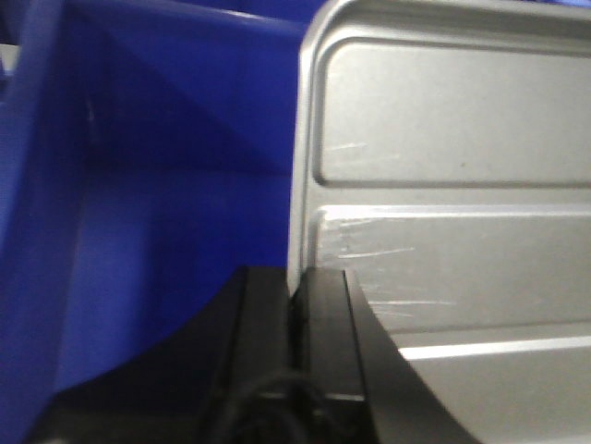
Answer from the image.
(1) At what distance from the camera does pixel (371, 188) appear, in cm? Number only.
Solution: 13.7
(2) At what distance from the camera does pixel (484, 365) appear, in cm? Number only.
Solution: 15.4
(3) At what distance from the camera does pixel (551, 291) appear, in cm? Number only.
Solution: 15.5
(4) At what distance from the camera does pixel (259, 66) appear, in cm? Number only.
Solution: 36.0
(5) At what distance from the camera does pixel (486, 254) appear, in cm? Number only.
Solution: 14.7
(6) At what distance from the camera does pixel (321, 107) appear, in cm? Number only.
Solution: 13.0
